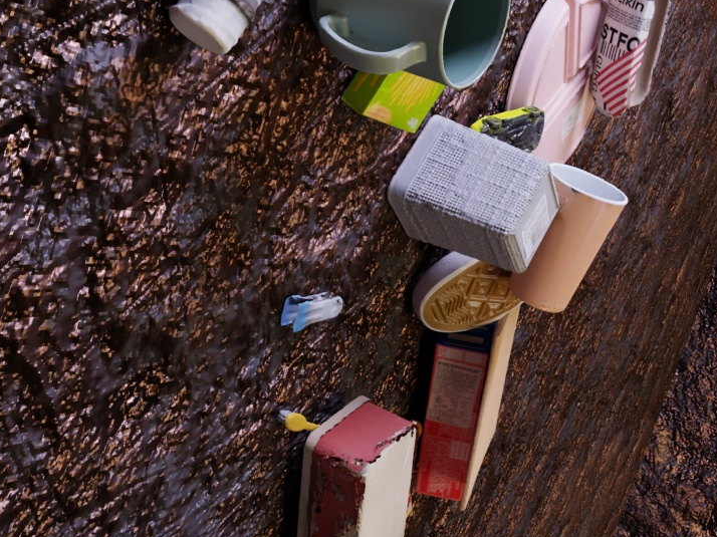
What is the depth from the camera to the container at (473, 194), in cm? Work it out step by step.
Opposite edges: (399, 166), (548, 229)
True size across the line of sight ≈ 13.7 cm
Size in the image = √((548 − 399)² + (229 − 166)²) = 162 px
Focal length ≈ 920 px
Depth = focal length × true size / size in the image = 920 × 13.7 / 162 = 77.8 cm
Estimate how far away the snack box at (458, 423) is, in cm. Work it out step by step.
Opposite edges: (465, 331), (439, 497)
True size across the line of sight ≈ 17.9 cm
Size in the image = √((465 − 439)² + (497 − 331)²) = 168 px
Depth = focal length × true size / size in the image = 920 × 17.9 / 168 = 98.0 cm
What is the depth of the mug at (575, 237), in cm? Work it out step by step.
Opposite edges: (591, 173), (537, 309)
True size across the line of sight ≈ 13.5 cm
Size in the image = √((591 − 537)² + (309 − 173)²) = 146 px
Depth = focal length × true size / size in the image = 920 × 13.5 / 146 = 85.1 cm
